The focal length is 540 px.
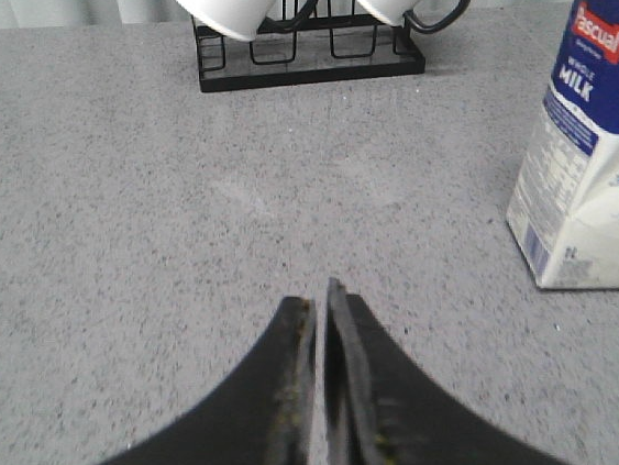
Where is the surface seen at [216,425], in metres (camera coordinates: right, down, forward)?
(-0.011, 0.024, 0.068)

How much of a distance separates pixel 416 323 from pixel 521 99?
0.288 meters

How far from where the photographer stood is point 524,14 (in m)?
0.644

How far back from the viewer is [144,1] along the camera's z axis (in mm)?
632

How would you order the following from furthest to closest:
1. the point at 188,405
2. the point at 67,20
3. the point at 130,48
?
1. the point at 67,20
2. the point at 130,48
3. the point at 188,405

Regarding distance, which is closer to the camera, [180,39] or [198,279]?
[198,279]

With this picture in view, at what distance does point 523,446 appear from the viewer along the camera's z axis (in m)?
0.065

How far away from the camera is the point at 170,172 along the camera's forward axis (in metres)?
0.424

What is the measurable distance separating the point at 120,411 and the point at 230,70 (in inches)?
14.33

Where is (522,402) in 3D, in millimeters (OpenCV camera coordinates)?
(107, 85, 276)

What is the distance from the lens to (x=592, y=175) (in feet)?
0.871

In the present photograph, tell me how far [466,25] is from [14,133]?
1.612ft

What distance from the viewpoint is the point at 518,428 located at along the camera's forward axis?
26.6cm

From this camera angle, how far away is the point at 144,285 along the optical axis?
0.339 meters

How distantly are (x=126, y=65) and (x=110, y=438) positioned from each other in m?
0.412

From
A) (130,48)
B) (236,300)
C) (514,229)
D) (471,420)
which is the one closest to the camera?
(471,420)

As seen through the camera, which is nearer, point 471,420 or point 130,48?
point 471,420

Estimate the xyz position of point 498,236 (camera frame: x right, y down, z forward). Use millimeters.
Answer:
(128, 3, 363)

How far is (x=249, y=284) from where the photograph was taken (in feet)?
1.105

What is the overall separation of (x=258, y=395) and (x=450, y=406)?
2.6 centimetres

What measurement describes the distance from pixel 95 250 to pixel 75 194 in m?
0.067

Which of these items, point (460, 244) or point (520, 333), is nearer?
point (520, 333)

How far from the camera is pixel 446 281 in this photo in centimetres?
33.5
